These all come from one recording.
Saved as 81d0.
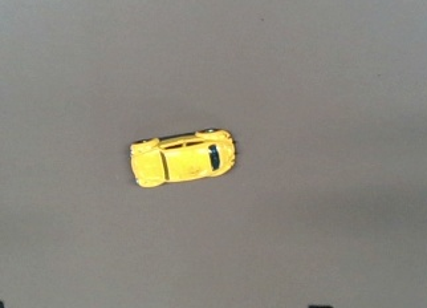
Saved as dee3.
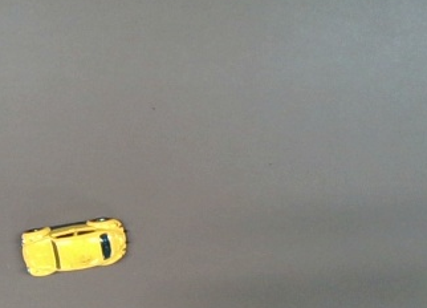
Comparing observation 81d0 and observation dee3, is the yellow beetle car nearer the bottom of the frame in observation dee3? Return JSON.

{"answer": "yes"}

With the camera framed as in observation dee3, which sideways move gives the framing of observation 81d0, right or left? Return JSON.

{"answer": "left"}

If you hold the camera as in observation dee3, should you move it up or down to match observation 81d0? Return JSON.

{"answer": "down"}

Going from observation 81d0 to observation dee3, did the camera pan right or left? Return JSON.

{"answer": "right"}

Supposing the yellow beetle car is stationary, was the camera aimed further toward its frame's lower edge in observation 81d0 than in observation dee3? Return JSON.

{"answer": "yes"}

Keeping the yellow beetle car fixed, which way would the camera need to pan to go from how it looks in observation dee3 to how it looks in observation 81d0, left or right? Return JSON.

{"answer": "left"}

